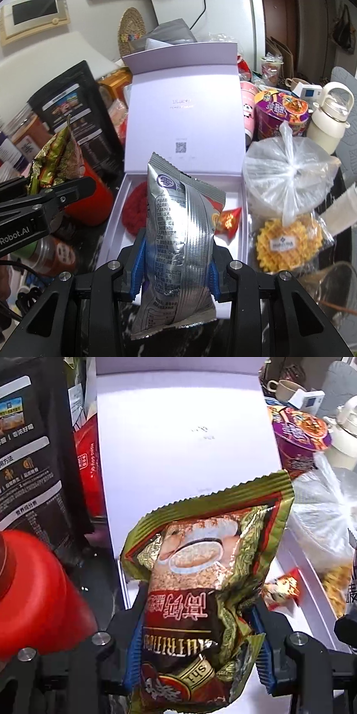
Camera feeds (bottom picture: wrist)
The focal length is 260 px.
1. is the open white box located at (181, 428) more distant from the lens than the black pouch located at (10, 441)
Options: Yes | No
Yes
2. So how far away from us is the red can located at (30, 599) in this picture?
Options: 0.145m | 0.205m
0.145m
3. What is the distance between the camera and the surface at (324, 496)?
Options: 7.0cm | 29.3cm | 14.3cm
29.3cm
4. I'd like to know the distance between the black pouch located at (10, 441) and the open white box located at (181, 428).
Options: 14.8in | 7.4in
7.4in
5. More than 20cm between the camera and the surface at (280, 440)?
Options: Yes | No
Yes
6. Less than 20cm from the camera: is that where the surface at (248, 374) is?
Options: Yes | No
No
